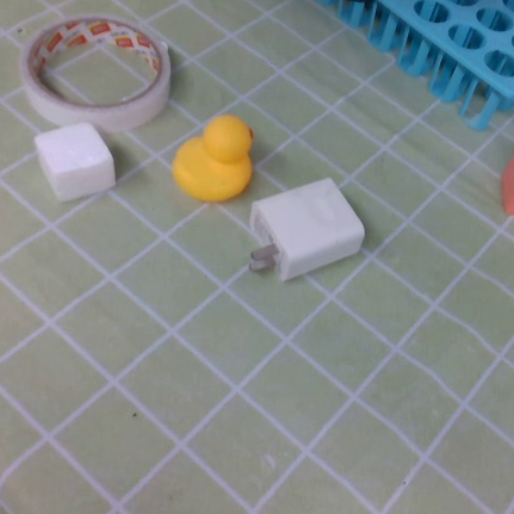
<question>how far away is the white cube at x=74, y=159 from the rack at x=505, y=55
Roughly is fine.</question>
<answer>About 12 in</answer>
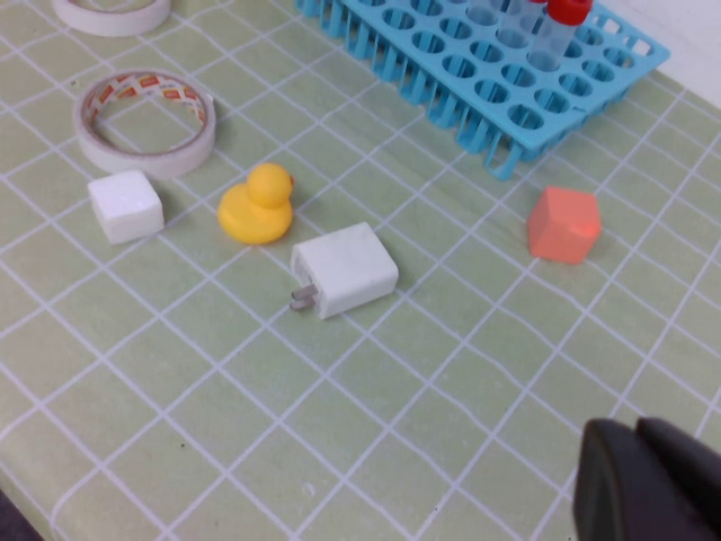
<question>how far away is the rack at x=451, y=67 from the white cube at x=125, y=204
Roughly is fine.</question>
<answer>About 11 in</answer>
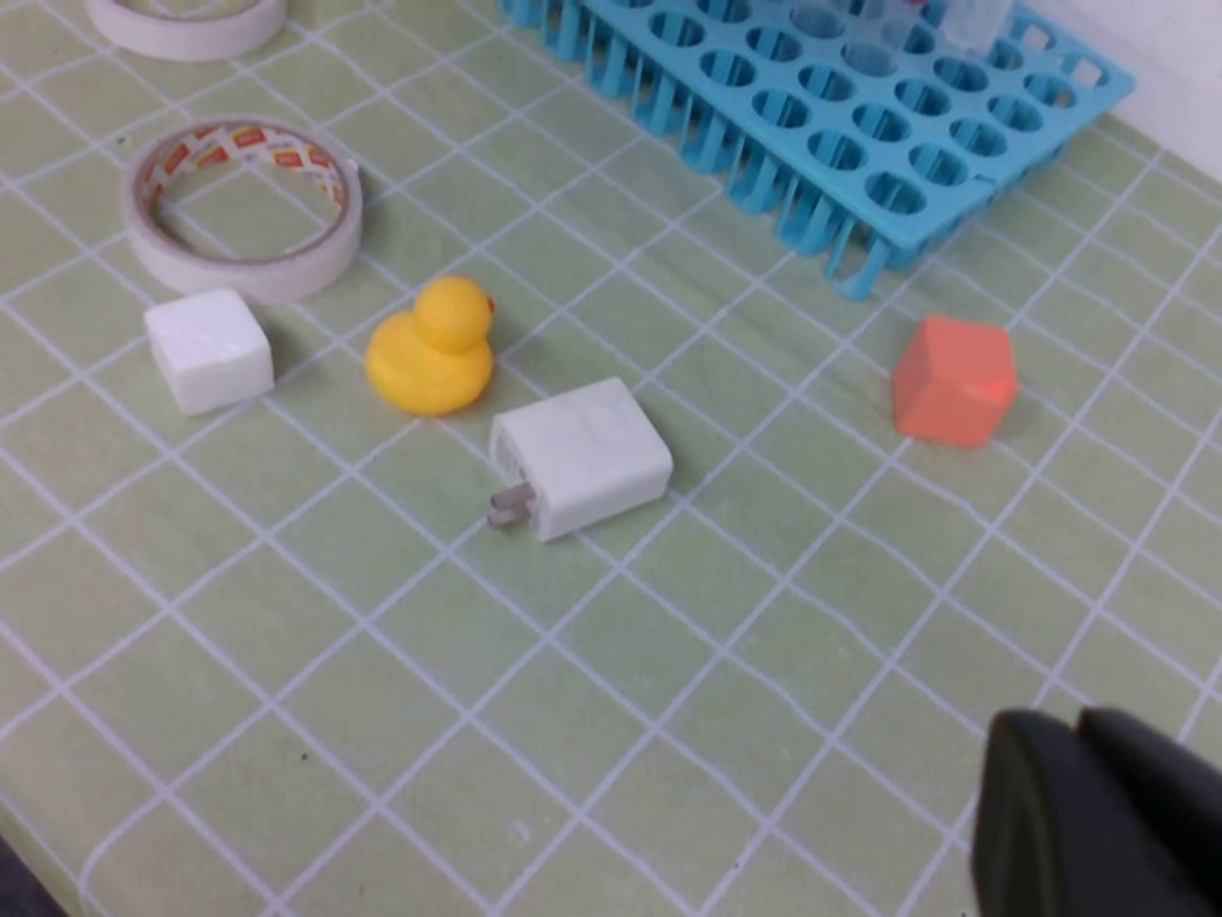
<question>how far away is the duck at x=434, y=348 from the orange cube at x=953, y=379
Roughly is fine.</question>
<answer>About 8 in</answer>
